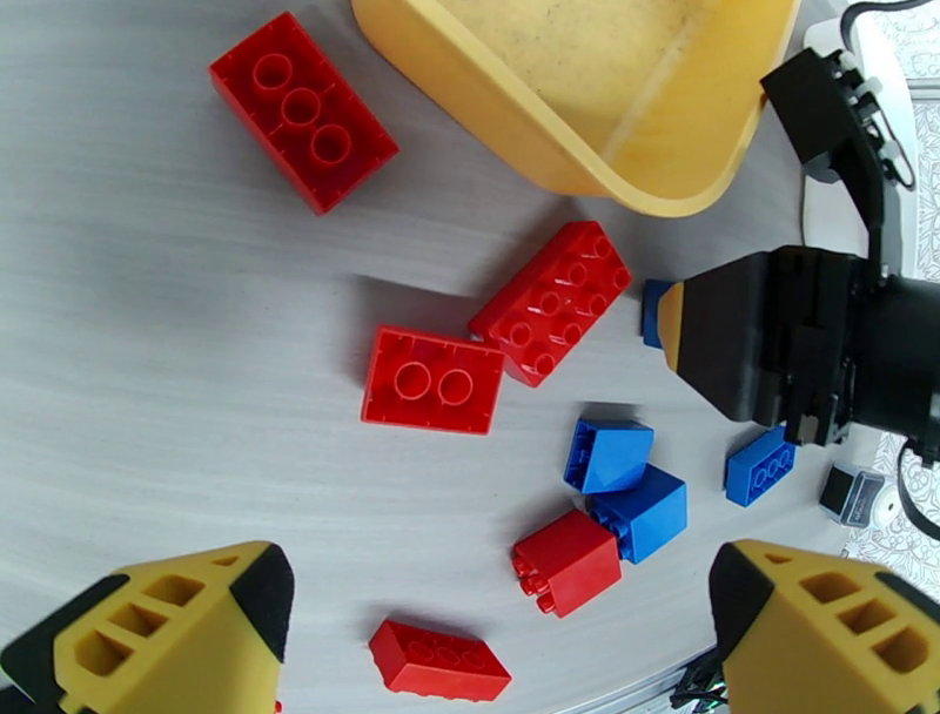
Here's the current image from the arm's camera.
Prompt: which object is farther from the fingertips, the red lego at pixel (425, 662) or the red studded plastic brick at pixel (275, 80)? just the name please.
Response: the red studded plastic brick

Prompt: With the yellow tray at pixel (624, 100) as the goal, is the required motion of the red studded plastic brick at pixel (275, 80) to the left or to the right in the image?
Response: right

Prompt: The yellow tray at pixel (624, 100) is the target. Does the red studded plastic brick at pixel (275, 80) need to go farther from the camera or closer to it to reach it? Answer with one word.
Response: farther

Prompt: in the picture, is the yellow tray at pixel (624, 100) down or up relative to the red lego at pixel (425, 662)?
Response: up

